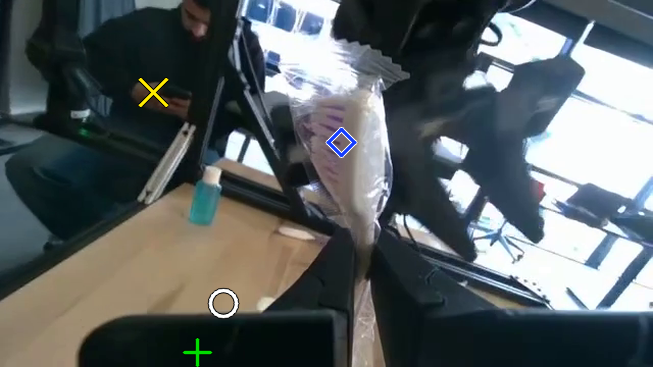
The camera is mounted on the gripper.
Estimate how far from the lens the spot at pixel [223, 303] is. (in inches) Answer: 14.7 inches
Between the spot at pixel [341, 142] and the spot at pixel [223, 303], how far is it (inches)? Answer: 13.4 inches
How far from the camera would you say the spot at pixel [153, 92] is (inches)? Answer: 41.4 inches
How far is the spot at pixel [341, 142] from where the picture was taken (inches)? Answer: 3.7 inches
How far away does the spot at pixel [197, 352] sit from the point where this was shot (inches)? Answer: 1.4 inches
